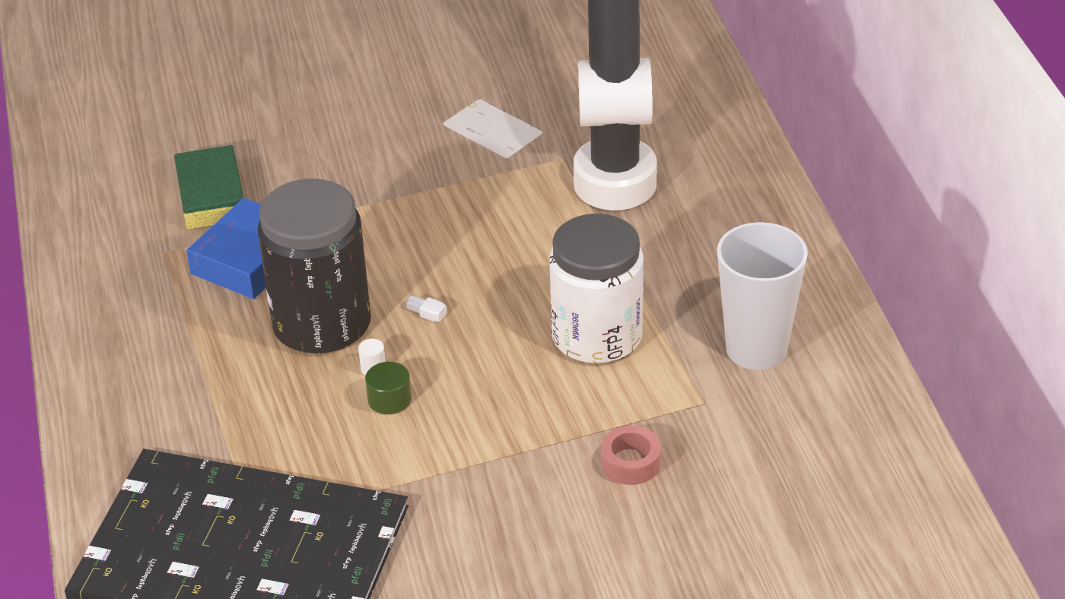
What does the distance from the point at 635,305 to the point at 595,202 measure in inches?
8.00

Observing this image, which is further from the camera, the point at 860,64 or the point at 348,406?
the point at 860,64

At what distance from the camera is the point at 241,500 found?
1711mm

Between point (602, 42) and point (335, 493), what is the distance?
47.7 cm

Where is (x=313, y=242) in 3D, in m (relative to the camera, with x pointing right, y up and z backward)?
(-0.180, 0.047, -1.767)

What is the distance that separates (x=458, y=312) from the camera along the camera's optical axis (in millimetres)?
1887

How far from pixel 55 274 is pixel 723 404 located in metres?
0.620

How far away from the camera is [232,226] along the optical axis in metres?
1.938

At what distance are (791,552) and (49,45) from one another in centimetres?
100.1

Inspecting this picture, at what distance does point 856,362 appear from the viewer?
1826 millimetres

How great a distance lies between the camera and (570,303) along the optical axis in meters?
1.789

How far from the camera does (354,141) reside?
81.77 inches

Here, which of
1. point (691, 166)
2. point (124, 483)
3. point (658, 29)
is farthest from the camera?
point (658, 29)

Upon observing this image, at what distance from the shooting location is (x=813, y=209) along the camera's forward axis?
198.1 centimetres

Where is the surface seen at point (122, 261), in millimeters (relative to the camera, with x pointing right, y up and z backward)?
(-374, 35, -1953)

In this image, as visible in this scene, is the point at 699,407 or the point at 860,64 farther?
the point at 860,64

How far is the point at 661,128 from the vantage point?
6.820ft
